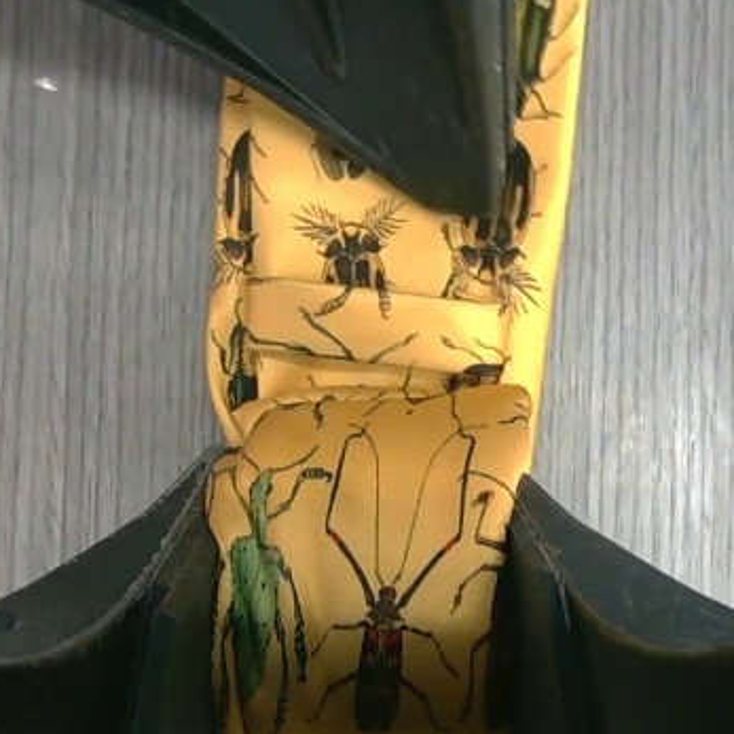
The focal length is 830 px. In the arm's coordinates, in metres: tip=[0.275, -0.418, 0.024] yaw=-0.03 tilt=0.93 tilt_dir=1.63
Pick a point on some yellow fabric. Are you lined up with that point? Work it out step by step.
Yellow fabric: at (381, 322)
Where the gripper would land if lowered vertically: (362, 470)
Offset right in the image ≈ 0.006 m
Offset up in the image ≈ 0.024 m
Image right, in the arm's axes = (cos(yaw), sin(yaw)) = (cos(-0.03), sin(-0.03)) = (1.000, -0.030)
Image up, in the arm's axes = (-sin(yaw), cos(yaw)) = (0.030, 1.000)
Move = offset right * image right + offset up * image up = 0.006 * (1.000, -0.030) + 0.024 * (0.030, 1.000) = (0.007, 0.024) m
New position = tip + move = (0.275, -0.418) + (0.007, 0.024) = (0.282, -0.394) m
Distance to move = sqrt(0.007^2 + 0.024^2) = 0.025 m
Lined up (within 0.02 m)? 0.025 >= 0.02, so no
